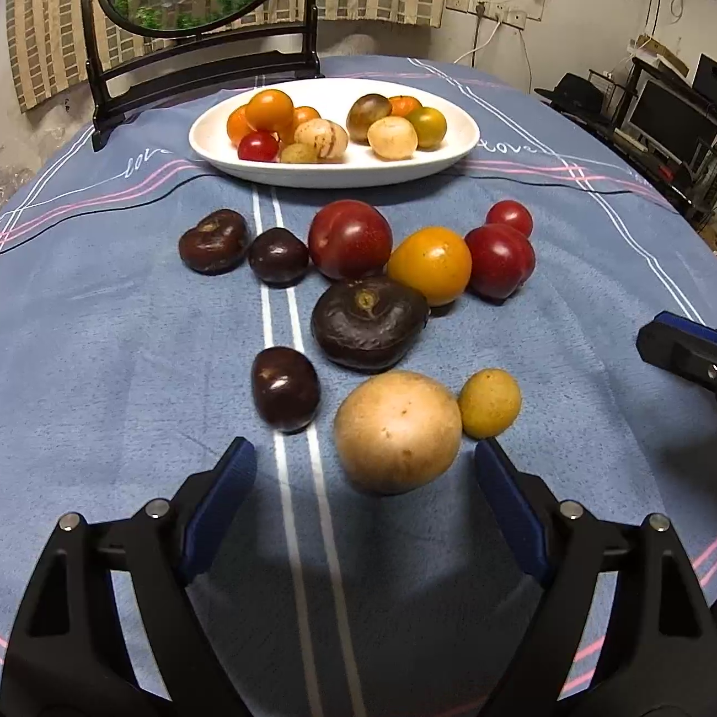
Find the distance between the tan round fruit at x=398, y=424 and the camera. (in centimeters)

Close to 10.2 cm.

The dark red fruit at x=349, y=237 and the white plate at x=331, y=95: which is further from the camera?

The white plate, by depth.

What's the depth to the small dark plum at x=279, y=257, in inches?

It's 6.1 in away.

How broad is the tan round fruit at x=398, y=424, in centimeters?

Looks like 4.2 cm.

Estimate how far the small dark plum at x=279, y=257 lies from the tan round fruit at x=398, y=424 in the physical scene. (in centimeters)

Just about 10.0 cm.

